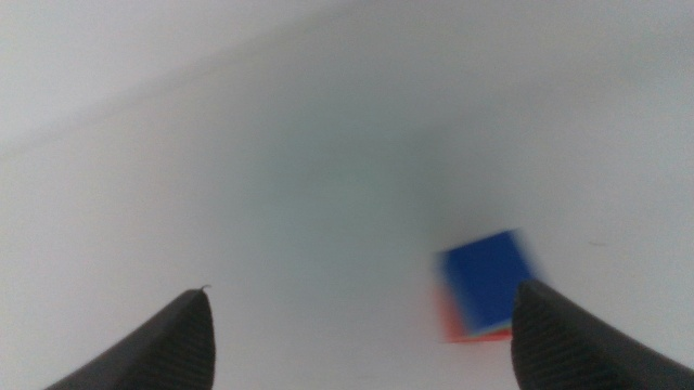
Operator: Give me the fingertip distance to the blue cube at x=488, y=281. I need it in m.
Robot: 0.180 metres
